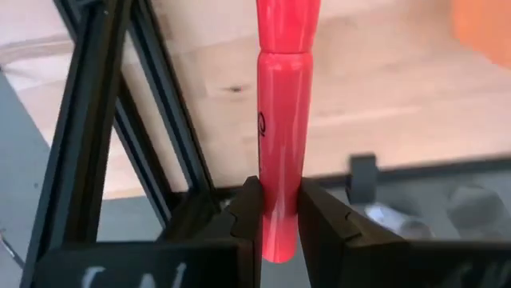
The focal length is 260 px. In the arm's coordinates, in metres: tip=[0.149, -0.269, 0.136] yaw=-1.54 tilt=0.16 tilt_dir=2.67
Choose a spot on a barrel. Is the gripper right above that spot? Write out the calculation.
Barrel: at (279, 173)
Going straight down, the gripper lands at: (281, 191)
Offset right in the image ≈ -0.002 m
Offset up in the image ≈ 0.018 m
Image right, in the arm's axes = (cos(yaw), sin(yaw)) = (cos(-1.54), sin(-1.54)) = (0.031, -1.000)
Image up, in the arm's axes = (-sin(yaw), cos(yaw)) = (1.000, 0.031)
Move = offset right × image right + offset up × image up = -0.002 × (0.031, -1.000) + 0.018 × (1.000, 0.031) = (0.018, 0.003) m
Target = tip + move = (0.149, -0.269) + (0.018, 0.003) = (0.167, -0.266) m
Distance to move = √(0.018² + 0.003²) = 0.018 m
Lined up (within 0.02 m)? 0.018 < 0.02, so yes
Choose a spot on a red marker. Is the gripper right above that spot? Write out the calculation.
Red marker: at (284, 120)
Going straight down, the gripper lands at: (281, 191)
Offset right in the image ≈ -0.001 m
Offset up in the image ≈ 0.037 m
Image right, in the arm's axes = (cos(yaw), sin(yaw)) = (cos(-1.54), sin(-1.54)) = (0.031, -1.000)
Image up, in the arm's axes = (-sin(yaw), cos(yaw)) = (1.000, 0.031)
Move = offset right × image right + offset up × image up = -0.001 × (0.031, -1.000) + 0.037 × (1.000, 0.031) = (0.037, 0.002) m
Target = tip + move = (0.149, -0.269) + (0.037, 0.002) = (0.186, -0.267) m
Distance to move = √(0.037² + 0.002²) = 0.037 m
Lined up (within 0.02 m)? 0.037 ≥ 0.02, so no
